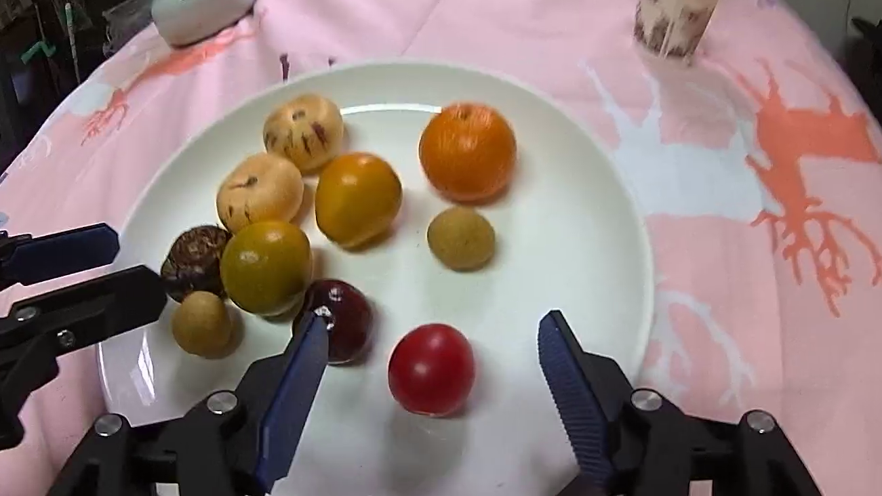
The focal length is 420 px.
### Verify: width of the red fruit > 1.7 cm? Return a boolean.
True

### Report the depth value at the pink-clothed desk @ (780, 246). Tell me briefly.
The depth is 16.1 cm.

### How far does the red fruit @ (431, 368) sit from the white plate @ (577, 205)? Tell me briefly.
approx 10.1 cm

